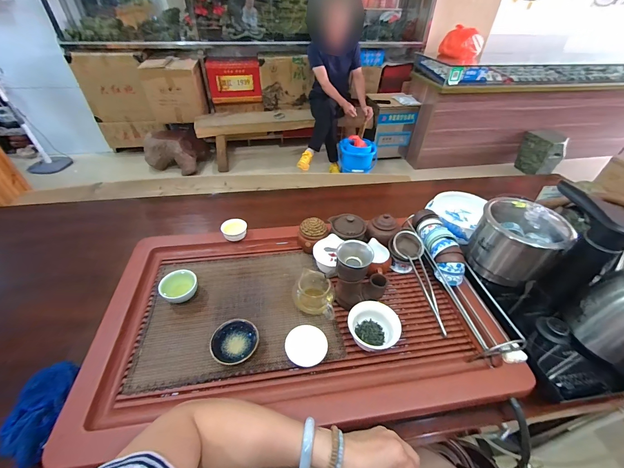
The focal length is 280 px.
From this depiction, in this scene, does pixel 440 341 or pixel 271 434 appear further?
pixel 440 341

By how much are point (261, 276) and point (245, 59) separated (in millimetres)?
2448

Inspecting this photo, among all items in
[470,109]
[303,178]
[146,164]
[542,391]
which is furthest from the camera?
[146,164]

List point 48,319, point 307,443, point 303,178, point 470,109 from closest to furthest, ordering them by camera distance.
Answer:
point 307,443 < point 48,319 < point 303,178 < point 470,109

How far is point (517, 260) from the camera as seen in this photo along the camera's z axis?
1.986ft

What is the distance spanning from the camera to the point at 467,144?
2.479 metres

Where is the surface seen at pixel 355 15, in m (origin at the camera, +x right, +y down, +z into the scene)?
(0.314, -1.592, 2.010)

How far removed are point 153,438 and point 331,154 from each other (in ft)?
7.840

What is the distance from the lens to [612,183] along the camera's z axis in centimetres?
143.9

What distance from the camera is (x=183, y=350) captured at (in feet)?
1.702

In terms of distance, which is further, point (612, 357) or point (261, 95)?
point (261, 95)

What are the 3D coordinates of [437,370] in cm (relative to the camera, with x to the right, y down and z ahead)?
(22.8, 24.8, 49.9)

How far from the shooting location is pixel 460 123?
232.0 centimetres

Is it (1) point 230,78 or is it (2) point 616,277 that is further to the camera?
(1) point 230,78

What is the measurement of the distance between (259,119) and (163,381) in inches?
93.77

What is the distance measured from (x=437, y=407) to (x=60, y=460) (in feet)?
1.874

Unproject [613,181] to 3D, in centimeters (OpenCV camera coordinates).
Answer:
(157.3, -27.6, 143.7)

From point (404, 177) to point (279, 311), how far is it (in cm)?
139.6

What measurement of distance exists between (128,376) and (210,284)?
0.217 meters

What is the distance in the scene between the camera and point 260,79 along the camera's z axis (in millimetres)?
2500

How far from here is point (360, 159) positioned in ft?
7.505

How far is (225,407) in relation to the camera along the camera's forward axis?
0.372 meters

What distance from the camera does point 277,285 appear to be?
2.088 ft
